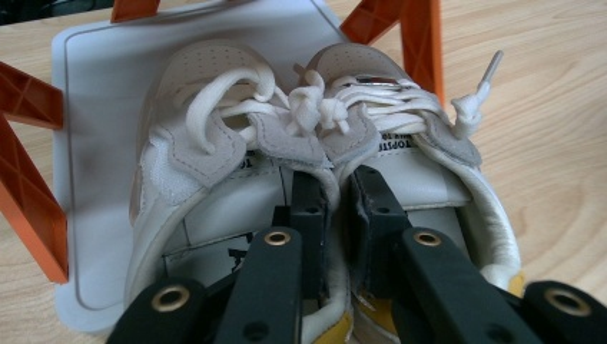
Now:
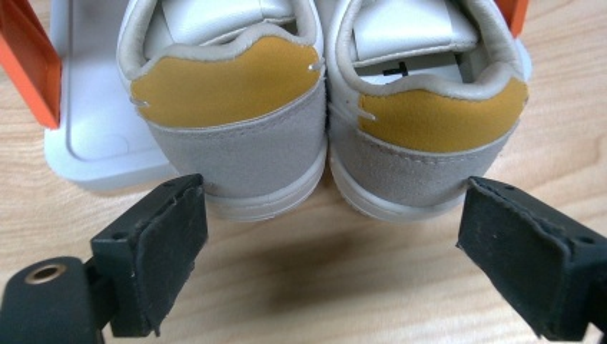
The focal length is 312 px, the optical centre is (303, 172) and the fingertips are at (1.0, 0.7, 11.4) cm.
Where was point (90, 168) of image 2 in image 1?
[101, 316]
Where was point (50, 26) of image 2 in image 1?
[53, 181]
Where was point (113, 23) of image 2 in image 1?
[112, 173]
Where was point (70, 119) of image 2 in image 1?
[78, 270]
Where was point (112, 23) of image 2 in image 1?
[110, 173]
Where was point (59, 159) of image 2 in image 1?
[70, 313]
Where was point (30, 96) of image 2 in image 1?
[40, 254]
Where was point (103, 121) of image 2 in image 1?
[109, 265]
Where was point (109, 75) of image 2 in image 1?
[112, 220]
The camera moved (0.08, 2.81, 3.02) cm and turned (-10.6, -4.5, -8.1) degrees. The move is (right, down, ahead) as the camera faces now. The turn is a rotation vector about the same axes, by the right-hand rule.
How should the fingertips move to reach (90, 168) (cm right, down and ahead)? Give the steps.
Same point in image 1: (101, 316)
Lens distortion: small
With the camera's turn undone = (101, 316) rotated by (10.6, 4.5, 8.1) degrees = (132, 222)
Shift in y = 222 - 168 = 54 px
Pixels from centre = 222 - 172 = 50 px
Depth = (focal length * move down - pixels from centre * move ahead) / shift = (312 * 2.81 - 50 * 3.02) / 54 = (876.72 - 151) / 54 = 725.72 / 54 = 13.4 cm
Right of the camera = (x - centre x) * depth / focal length = (90 - 303) * 13.4 / 312 = -9.1 cm
Down from the camera = (y - centre y) * depth / focal length = (168 - 172) * 13.4 / 312 = -0.2 cm
Offset = (right, down, depth) - fingertips = (-9.1, -0.2, 13.4) - (1.0, 0.7, 11.4) = (-10.1, -0.9, 2.0) cm
Between the fingers? no
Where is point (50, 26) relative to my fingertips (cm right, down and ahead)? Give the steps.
Same point in image 1: (53, 181)
Lens distortion: small
With the camera's turn undone = (53, 181) rotated by (10.6, 4.5, 8.1) degrees = (91, 92)
Shift in y = 92 - 26 = 66 px
Pixels from centre = 92 - 172 = -80 px
Depth = (focal length * move down - pixels from centre * move ahead) / shift = (312 * 2.81 - (-80) * 3.02) / 66 = (876.72 - (-241.6)) / 66 = 1118.32 / 66 = 16.9 cm
Right of the camera = (x - centre x) * depth / focal length = (50 - 303) * 16.9 / 312 = -13.7 cm
Down from the camera = (y - centre y) * depth / focal length = (26 - 172) * 16.9 / 312 = -7.9 cm
Offset = (right, down, depth) - fingertips = (-13.7, -7.9, 16.9) - (1.0, 0.7, 11.4) = (-14.7, -8.6, 5.5) cm
Between the fingers? no
